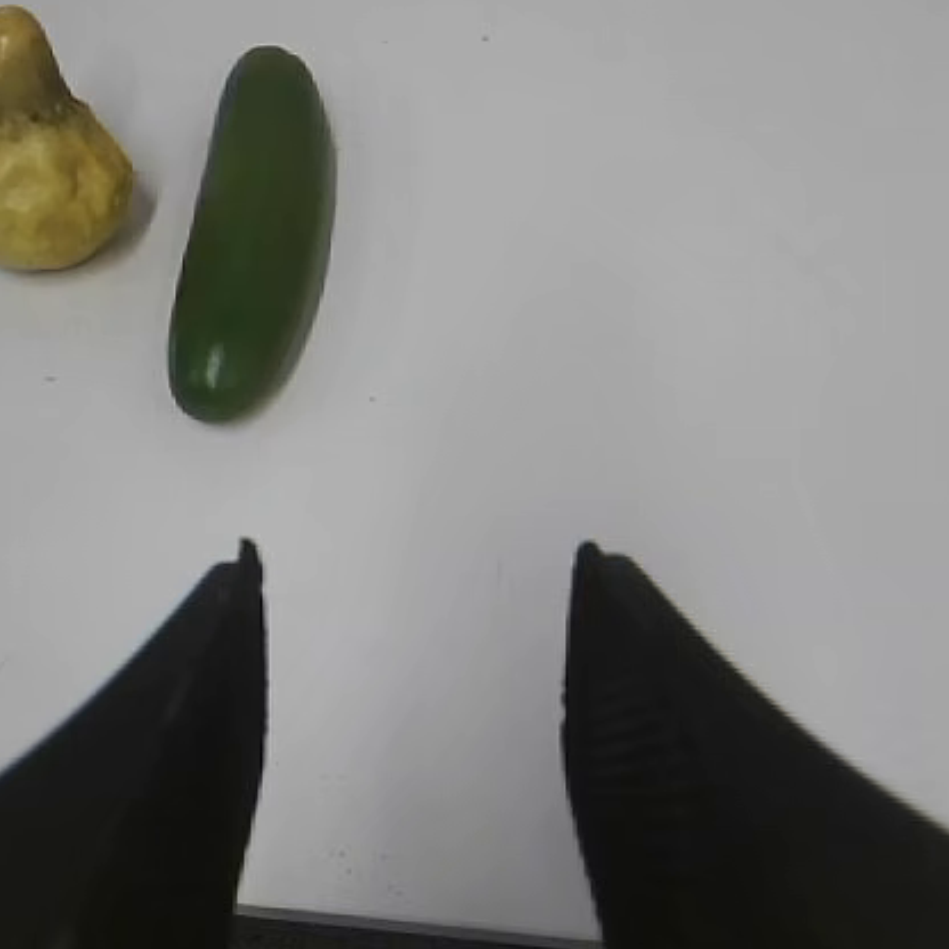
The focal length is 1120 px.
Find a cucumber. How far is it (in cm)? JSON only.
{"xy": [254, 226], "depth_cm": 39.7}
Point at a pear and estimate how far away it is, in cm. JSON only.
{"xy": [28, 149], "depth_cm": 39.1}
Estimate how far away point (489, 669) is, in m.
0.354
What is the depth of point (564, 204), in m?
0.468
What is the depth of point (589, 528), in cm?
38.3
